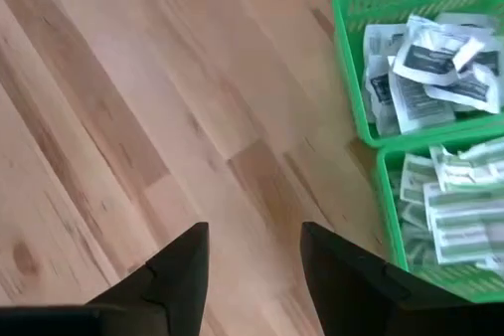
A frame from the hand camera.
how far is the white packet near (473, 92) away from the gripper tips
approximately 215 millimetres
